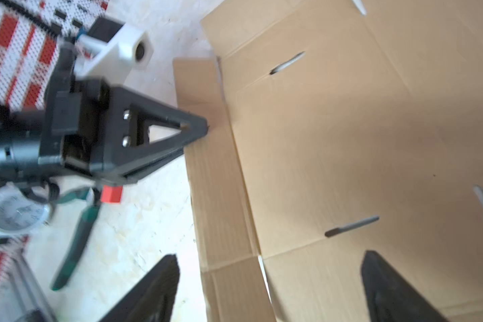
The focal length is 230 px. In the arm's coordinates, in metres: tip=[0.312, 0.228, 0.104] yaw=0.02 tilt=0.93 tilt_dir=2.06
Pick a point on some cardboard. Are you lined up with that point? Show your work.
Cardboard: at (425, 97)
Going straight down, the gripper lands at: (330, 248)
Error right in the image ≈ 0.078 m
Error up in the image ≈ 0.093 m
Image right, in the arm's axes = (cos(yaw), sin(yaw)) = (cos(0.02), sin(0.02)) = (1.000, 0.020)
Image up, in the arm's axes = (-sin(yaw), cos(yaw)) = (-0.020, 1.000)
Move = error right · image right + error up · image up = 0.078 · (1.000, 0.020) + 0.093 · (-0.020, 1.000) = (0.076, 0.095) m
New position = tip + move = (0.312, 0.228) + (0.076, 0.095) = (0.388, 0.323) m
Length of the move = √(0.076² + 0.095²) = 0.122 m
Lined up (within 0.02 m)? 0.122 ≥ 0.02, so no
